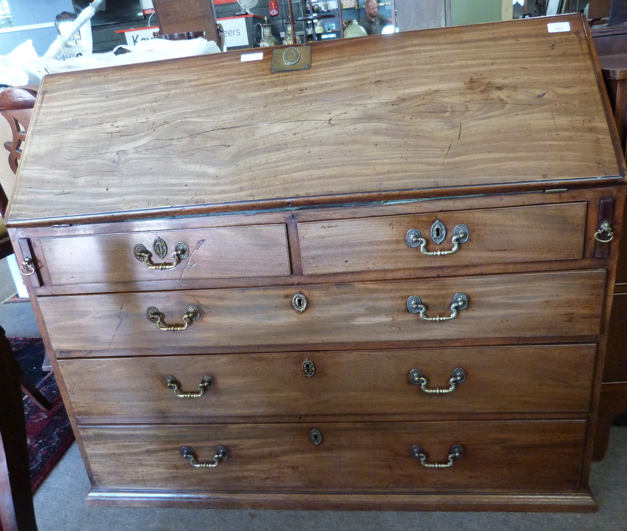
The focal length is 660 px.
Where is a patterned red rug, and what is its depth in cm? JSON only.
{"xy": [41, 421], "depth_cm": 181.0}
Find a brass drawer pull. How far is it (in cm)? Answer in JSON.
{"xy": [436, 236], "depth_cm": 115.2}
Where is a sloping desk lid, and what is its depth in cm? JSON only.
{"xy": [319, 125], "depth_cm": 120.2}
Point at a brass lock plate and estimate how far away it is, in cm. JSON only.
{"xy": [291, 59], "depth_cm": 126.2}
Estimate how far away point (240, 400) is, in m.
1.33
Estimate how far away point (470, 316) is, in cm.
120.7
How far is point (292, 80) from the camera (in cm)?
124.7
